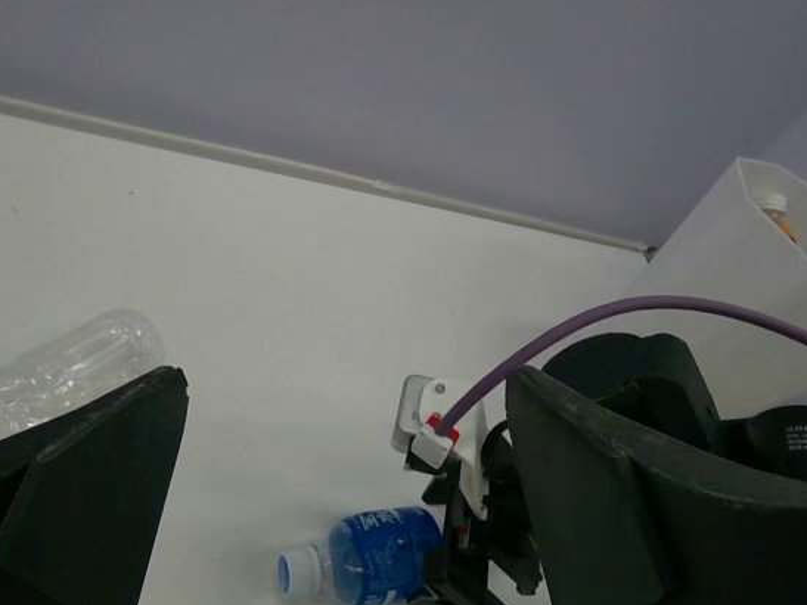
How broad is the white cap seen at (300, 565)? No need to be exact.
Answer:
Approx. 3 centimeters
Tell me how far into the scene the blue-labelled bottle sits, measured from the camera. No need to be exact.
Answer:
Approx. 39 centimeters
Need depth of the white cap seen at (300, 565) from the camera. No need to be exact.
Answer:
Approx. 41 centimeters
